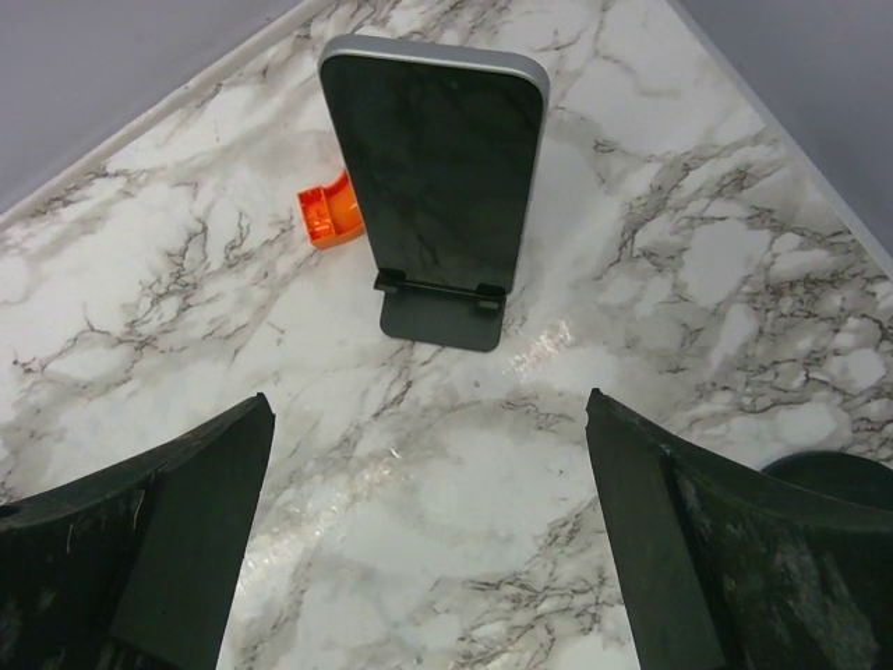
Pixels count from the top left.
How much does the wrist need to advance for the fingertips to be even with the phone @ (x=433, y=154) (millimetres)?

89 mm

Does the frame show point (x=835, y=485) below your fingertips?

yes

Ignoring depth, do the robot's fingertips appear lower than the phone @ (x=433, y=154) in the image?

yes

